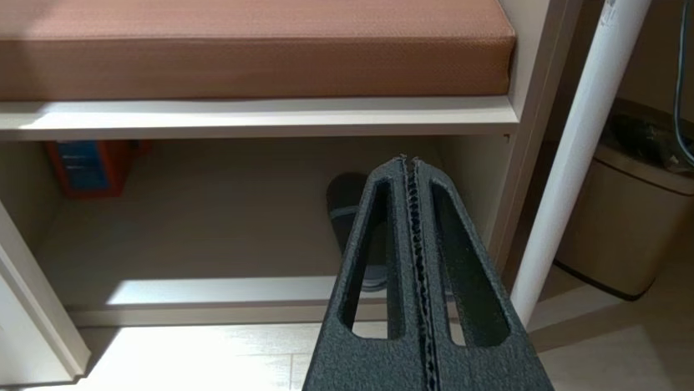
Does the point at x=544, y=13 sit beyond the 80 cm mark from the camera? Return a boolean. False
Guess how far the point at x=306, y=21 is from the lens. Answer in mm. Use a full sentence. The camera sees the point at x=306, y=21 at a depth of 660 mm.
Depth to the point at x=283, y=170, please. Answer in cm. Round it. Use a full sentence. The distance from the camera to the point at x=283, y=170 is 113 cm.
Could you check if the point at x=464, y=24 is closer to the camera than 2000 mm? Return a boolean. True
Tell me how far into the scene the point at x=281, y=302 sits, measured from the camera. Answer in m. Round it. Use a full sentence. The point at x=281, y=302 lies at roughly 0.91 m from the camera.
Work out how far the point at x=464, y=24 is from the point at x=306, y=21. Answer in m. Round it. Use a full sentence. The distance from the point at x=464, y=24 to the point at x=306, y=21 is 0.19 m.
